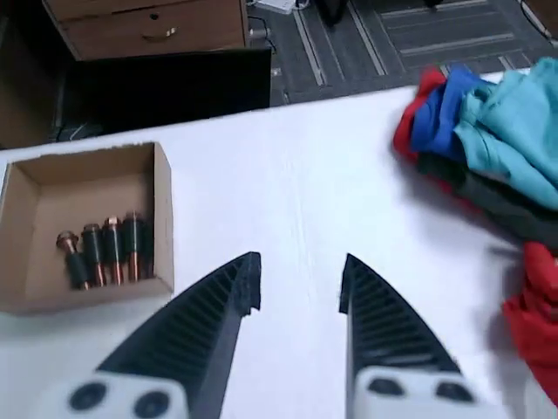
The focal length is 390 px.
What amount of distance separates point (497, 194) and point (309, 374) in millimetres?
239

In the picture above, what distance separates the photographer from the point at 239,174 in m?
0.430

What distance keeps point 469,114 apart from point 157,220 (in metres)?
0.300

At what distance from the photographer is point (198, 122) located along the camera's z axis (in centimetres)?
46.6

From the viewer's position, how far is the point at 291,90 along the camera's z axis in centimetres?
144.5

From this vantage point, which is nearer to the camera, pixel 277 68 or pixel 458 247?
pixel 458 247

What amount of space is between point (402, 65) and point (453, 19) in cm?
36.5

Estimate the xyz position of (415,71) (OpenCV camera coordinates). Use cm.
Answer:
(49.0, -52.6, 149.8)

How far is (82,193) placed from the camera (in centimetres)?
42.1

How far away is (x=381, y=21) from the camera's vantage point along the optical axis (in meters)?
1.625

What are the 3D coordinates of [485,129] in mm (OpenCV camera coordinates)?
(181, -73, 360)

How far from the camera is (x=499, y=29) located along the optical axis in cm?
160.5

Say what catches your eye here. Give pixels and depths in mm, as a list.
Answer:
- cardboard box [164, 219]: 375 mm

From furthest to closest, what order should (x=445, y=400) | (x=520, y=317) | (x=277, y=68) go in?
(x=277, y=68) → (x=520, y=317) → (x=445, y=400)

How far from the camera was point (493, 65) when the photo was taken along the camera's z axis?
1.512m

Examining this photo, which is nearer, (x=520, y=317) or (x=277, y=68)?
(x=520, y=317)

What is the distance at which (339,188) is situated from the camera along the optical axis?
16.48 inches

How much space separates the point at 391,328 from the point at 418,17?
1822mm
